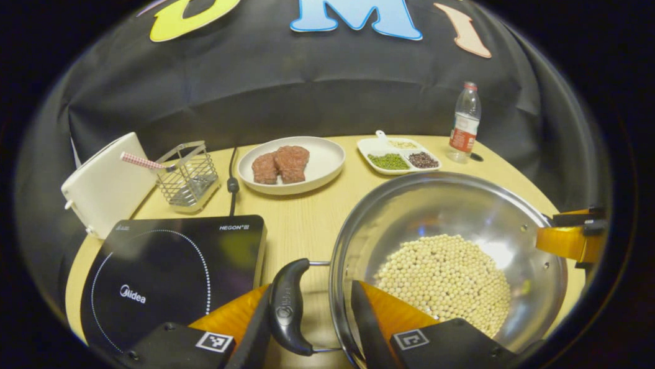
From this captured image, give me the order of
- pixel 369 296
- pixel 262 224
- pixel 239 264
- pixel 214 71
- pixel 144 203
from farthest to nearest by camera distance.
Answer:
pixel 214 71, pixel 144 203, pixel 262 224, pixel 239 264, pixel 369 296

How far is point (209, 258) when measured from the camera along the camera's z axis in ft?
0.519

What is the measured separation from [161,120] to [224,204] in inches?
16.58

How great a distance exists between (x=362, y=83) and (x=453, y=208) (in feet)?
1.379

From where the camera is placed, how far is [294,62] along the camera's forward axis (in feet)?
1.328

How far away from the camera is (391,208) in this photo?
0.204m

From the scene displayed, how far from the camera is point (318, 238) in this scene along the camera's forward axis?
0.825ft

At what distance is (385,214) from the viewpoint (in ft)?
0.655

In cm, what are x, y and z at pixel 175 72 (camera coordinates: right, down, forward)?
(-39.7, -36.4, 33.6)

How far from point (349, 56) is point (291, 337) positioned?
58.1 centimetres

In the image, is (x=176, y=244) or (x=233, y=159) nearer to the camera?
(x=176, y=244)

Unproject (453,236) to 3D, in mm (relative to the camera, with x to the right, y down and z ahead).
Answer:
(168, 73, 216)

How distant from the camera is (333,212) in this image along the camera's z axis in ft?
0.967

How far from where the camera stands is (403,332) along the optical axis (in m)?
0.063

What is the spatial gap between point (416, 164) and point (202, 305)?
0.421m

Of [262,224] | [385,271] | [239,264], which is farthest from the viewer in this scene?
[262,224]

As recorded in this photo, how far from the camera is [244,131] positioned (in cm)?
51.2

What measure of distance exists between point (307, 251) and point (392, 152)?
315 millimetres

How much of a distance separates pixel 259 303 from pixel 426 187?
0.716 feet

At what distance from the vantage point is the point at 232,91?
426 mm

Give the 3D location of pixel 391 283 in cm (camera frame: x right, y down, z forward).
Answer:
(6.7, 11.1, 17.0)

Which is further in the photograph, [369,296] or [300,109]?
[300,109]
